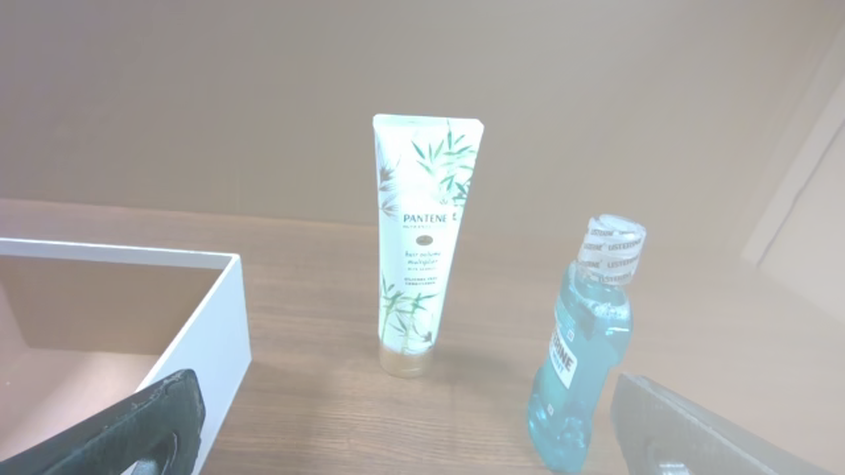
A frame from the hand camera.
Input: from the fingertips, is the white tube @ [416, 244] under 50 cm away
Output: yes
